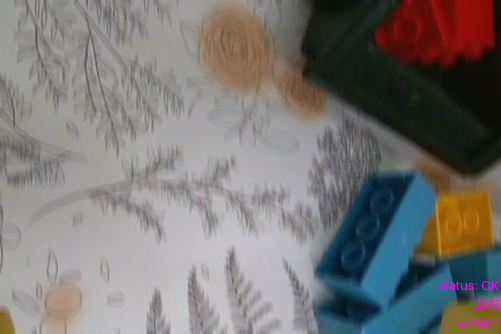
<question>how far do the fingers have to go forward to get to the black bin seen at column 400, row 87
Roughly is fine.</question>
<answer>It's 125 mm.</answer>
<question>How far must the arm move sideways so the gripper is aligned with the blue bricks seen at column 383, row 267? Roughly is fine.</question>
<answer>From here, 71 mm right.</answer>
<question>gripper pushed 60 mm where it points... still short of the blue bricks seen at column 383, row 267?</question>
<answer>Yes.</answer>
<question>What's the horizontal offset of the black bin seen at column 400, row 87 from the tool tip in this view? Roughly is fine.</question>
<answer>Close to 79 mm right.</answer>
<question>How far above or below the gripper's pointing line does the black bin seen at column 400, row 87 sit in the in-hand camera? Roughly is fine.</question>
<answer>Target offset 14 mm up.</answer>
